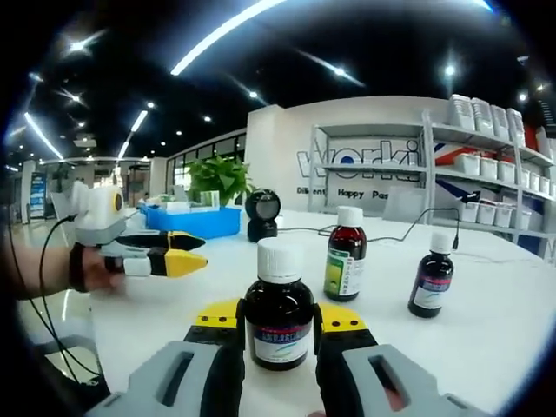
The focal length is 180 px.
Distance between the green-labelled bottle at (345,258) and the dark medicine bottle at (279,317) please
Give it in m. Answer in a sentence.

A string stretched from the green-labelled bottle at (345,258) to the dark medicine bottle at (279,317) would measure 0.12 metres.

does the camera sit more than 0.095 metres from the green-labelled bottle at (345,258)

Yes.

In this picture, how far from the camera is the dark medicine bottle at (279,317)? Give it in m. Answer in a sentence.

Relative to the camera, the dark medicine bottle at (279,317) sits at a depth of 0.09 metres.

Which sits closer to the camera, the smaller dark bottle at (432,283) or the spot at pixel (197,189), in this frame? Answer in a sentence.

Between the smaller dark bottle at (432,283) and the spot at pixel (197,189), the one more in the foreground is the smaller dark bottle at (432,283).

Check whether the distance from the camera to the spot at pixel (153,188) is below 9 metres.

Yes.

